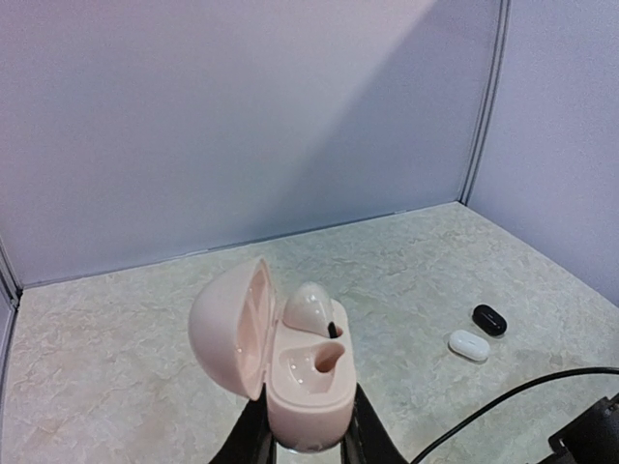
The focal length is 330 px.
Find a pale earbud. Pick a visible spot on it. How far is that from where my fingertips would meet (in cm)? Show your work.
Where the fingertips would meet: pixel (307, 398), depth ≈ 9.3 cm
Pale earbud: pixel (308, 311), depth ≈ 8.5 cm
Forward = object depth - fingertip depth = 8.5 - 9.3 = -0.8 cm
Right of the fingertips ≈ 0.0 cm
Down from the fingertips ≈ -3.1 cm
Total distance = sqrt(forward^2 + right^2 + down^2) = sqrt((-0.8)^2 + 0.0^2 + (-3.1)^2) = 3.2 cm
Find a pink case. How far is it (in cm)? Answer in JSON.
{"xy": [244, 347], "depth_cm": 6.9}
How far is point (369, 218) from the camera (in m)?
0.79
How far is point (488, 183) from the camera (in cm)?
89.3
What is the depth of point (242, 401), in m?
0.34
